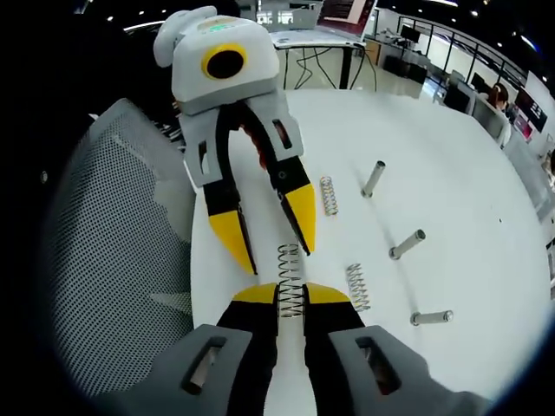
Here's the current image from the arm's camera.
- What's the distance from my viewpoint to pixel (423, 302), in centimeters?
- About 14.6 centimetres.
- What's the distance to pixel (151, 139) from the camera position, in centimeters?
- About 19.1 centimetres.
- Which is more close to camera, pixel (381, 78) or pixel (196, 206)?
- Pixel (196, 206).
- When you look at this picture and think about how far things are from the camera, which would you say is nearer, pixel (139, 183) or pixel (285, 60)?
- Pixel (139, 183).
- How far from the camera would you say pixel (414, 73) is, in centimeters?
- About 265.2 centimetres.
